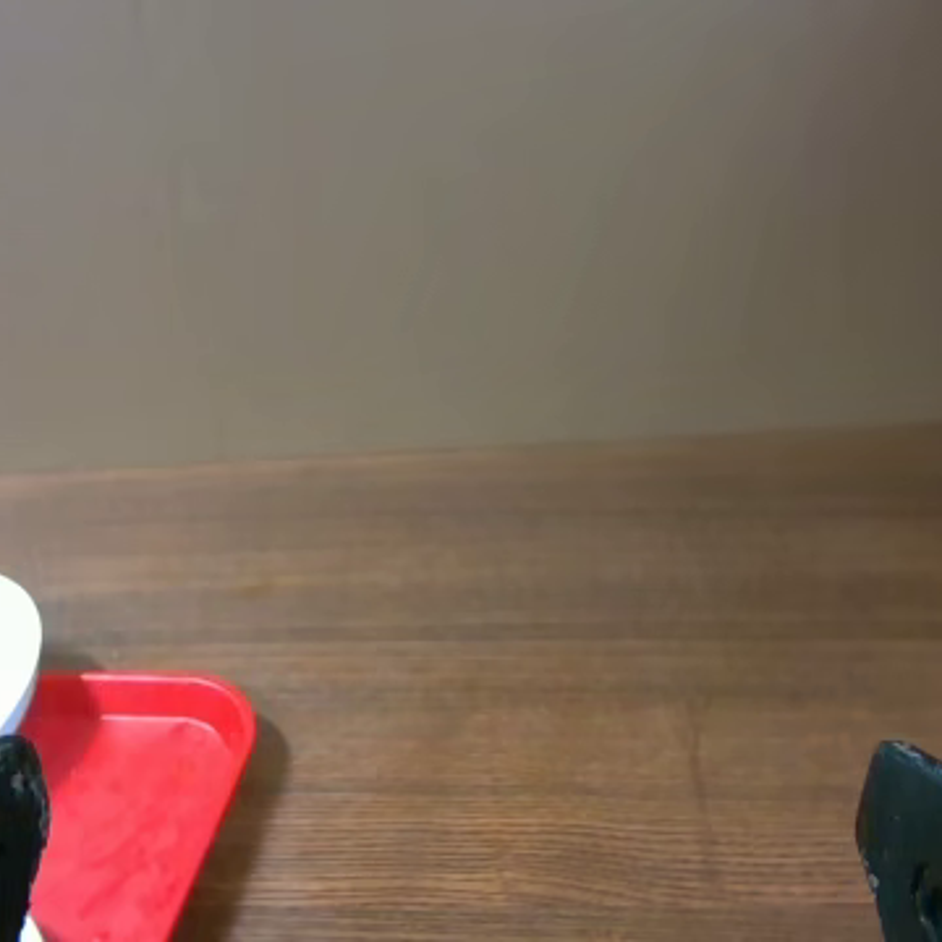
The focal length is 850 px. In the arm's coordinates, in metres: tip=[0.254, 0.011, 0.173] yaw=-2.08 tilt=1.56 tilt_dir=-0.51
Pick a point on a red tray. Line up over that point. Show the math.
Red tray: pixel (142, 736)
Going straight down, the gripper lands: below the image
Offset right in the image: about -0.151 m
Offset up in the image: about 0.213 m
Image right, in the arm's axes = (cos(yaw), sin(yaw)) = (cos(-2.08), sin(-2.08)) = (-0.487, -0.873)
Image up, in the arm's axes = (-sin(yaw), cos(yaw)) = (0.873, -0.487)
Move = offset right * image right + offset up * image up = -0.151 * (-0.487, -0.873) + 0.213 * (0.873, -0.487) = (0.259, 0.028) m
New position = tip + move = (0.254, 0.011) + (0.259, 0.028) = (0.513, 0.039) m
Distance to move = sqrt(0.259^2 + 0.028^2) = 0.261 m
Lined up already (within 0.02 m)? 0.261 >= 0.02, so no
